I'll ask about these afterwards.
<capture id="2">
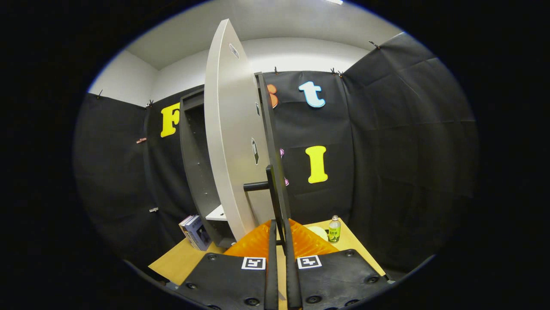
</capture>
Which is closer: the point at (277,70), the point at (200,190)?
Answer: The point at (200,190).
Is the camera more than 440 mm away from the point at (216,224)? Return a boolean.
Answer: True
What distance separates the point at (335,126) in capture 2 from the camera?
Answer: ~984 mm.
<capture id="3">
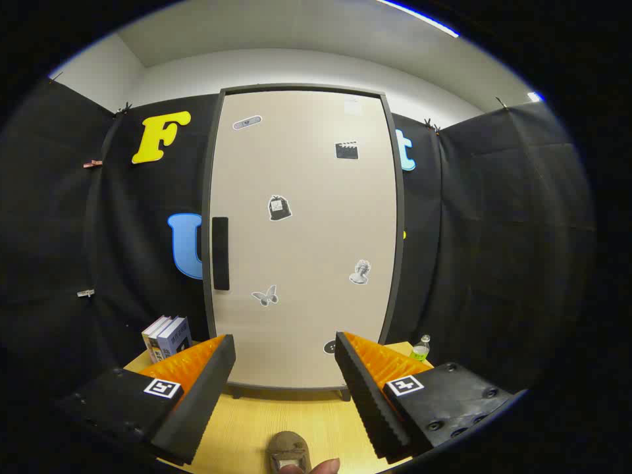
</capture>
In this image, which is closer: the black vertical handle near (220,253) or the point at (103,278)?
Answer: The black vertical handle near (220,253).
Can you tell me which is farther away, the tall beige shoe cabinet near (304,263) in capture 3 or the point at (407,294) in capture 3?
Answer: The point at (407,294) in capture 3.
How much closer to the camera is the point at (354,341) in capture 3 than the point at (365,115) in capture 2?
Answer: 701 mm.
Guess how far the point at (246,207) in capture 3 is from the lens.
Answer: ~349 mm.
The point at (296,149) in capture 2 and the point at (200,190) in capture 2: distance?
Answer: ~682 mm.
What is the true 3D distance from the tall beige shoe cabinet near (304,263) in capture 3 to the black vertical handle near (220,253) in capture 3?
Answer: ~145 mm.
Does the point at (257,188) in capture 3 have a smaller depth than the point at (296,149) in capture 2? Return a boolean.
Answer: True
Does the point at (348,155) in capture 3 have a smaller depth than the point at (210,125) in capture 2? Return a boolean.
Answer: False
